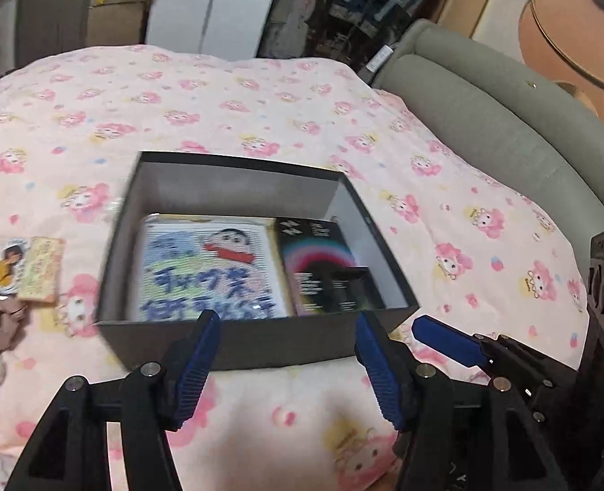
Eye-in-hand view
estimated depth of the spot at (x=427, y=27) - 0.98 m
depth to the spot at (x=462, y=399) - 0.07 m
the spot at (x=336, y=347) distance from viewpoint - 0.27 m
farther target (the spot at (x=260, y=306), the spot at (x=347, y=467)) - the spot at (x=260, y=306)
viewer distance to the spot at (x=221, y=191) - 0.37 m
